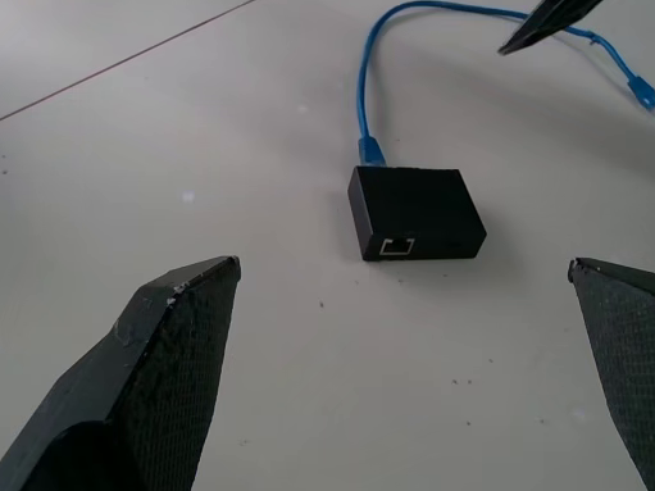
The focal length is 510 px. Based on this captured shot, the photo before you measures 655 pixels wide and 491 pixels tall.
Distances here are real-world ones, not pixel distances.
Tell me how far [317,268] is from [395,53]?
0.194 metres

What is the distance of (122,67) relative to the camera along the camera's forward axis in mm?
298

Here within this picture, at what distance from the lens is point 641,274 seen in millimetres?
83

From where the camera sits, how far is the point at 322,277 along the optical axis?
217 millimetres

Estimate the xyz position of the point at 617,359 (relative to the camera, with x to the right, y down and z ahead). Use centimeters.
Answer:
(4.9, 1.9, 8.3)

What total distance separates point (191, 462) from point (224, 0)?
0.361m

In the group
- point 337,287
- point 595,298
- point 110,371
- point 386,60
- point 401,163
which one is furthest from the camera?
point 386,60

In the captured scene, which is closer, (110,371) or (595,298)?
(110,371)

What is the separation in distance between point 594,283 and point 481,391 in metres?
0.107

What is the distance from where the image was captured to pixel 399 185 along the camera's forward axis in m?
0.231

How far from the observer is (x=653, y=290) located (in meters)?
0.074

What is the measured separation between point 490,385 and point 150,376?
0.154 metres

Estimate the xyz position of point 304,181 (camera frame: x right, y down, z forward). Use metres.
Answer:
(-0.011, -0.032, 0.254)

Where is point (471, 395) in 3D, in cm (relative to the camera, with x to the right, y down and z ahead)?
(5.3, 5.6, 18.6)

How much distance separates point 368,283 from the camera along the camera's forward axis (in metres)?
0.218

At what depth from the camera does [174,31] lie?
33.2cm

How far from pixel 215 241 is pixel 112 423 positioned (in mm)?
167

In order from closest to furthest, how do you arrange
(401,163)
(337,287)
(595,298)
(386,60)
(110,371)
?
(110,371)
(595,298)
(337,287)
(401,163)
(386,60)

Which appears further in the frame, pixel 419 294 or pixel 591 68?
pixel 591 68

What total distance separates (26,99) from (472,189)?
0.239 m

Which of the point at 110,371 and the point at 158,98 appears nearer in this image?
the point at 110,371

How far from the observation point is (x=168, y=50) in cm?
31.6

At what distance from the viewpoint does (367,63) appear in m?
0.323
